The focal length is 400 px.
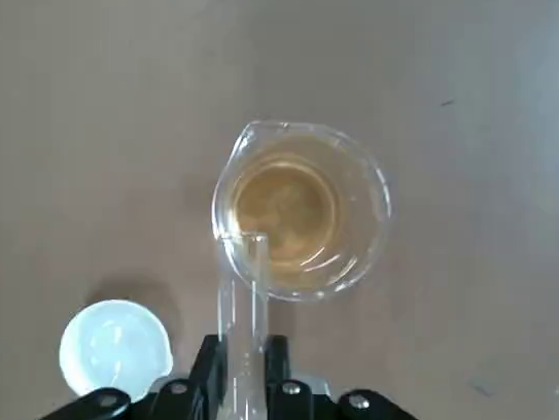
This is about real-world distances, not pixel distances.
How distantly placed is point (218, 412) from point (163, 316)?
0.423ft

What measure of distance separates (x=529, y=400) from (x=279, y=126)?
267mm

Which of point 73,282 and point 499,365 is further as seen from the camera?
point 499,365

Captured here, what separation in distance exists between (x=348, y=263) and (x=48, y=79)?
0.759 ft

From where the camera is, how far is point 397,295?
27.9 cm

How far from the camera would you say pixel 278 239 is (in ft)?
0.846

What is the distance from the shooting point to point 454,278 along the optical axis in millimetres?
283

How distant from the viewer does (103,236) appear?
10.21 inches

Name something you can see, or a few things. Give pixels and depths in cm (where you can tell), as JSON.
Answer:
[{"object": "clear glass tube", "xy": [243, 304]}, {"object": "small glass beaker", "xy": [300, 209]}, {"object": "white dish", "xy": [114, 348], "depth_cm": 24.0}]

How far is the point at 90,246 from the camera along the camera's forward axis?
0.258m

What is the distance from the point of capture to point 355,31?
10.93 inches

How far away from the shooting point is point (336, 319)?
0.274 metres

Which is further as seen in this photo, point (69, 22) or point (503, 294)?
point (503, 294)

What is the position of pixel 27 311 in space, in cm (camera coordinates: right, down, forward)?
(-16.6, 6.7, 25.4)

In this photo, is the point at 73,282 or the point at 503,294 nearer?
the point at 73,282

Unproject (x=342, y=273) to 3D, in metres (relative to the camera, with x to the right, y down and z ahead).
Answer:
(0.042, 0.043, 0.270)

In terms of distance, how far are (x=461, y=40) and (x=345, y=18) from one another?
0.083m

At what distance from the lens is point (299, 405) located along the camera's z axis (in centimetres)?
9.9
